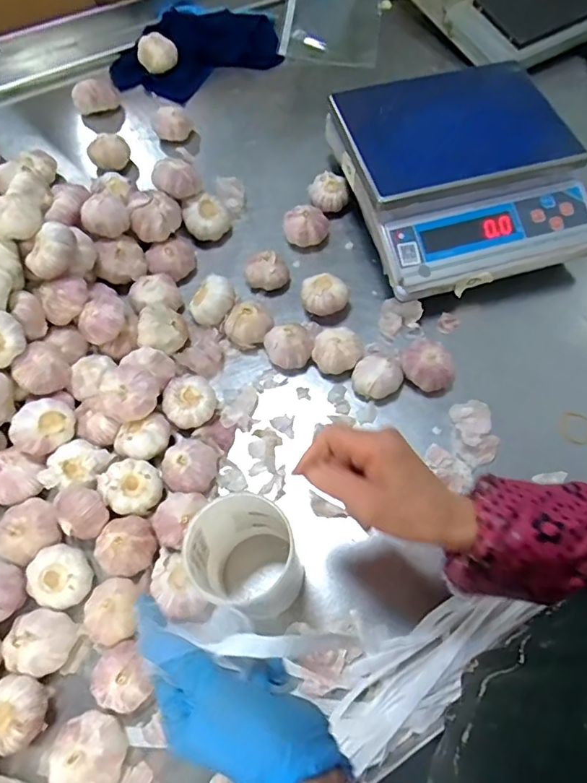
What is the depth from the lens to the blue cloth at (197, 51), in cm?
88.4
